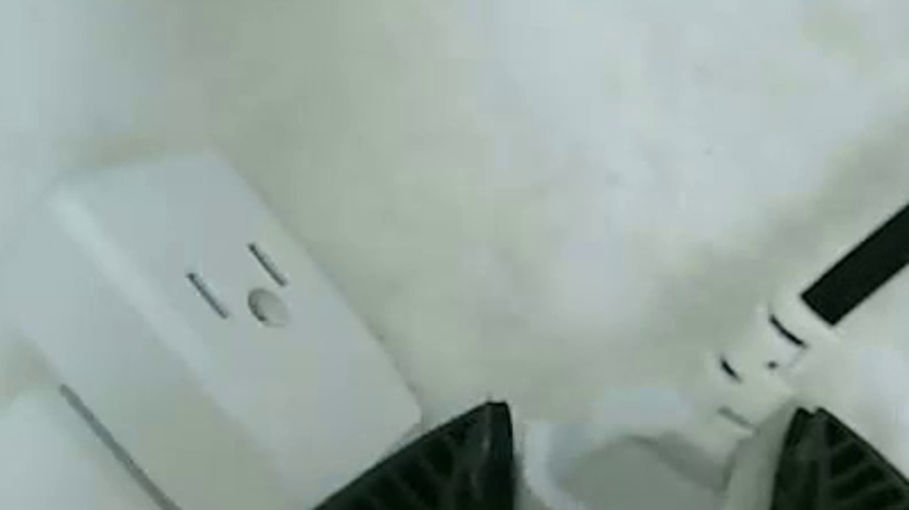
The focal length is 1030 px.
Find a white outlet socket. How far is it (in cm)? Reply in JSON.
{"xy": [160, 290], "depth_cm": 12.2}
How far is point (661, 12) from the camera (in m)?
0.12
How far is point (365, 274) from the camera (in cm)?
15.0
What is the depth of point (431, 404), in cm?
14.8
